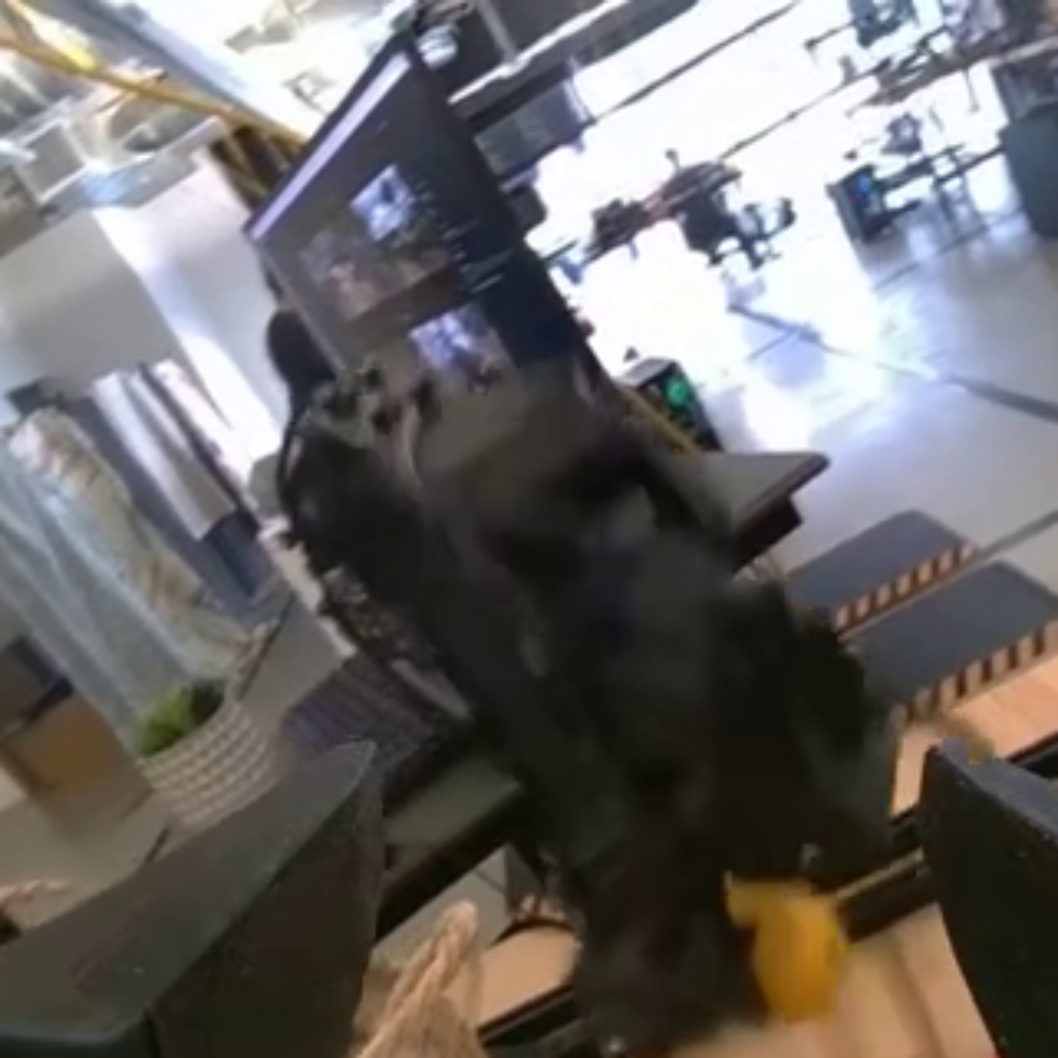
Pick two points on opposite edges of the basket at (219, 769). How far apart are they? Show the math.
True size ≈ 13.8 cm
Edge pixels: (162, 803), (265, 732)
Size in the image = √((265 - 162)² + (803 - 732)²) = 125 px
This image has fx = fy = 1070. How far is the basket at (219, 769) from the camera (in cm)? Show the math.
Distance = focal length × true size / size in the image = 1070 × 13.8 / 125 = 118.1 cm
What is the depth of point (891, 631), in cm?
271.1
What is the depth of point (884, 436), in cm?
393.9
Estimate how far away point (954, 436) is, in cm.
360.5
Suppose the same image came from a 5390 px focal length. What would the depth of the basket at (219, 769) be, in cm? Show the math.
Distance = focal length × true size / size in the image = 5390 × 13.8 / 125 = 595.1 cm
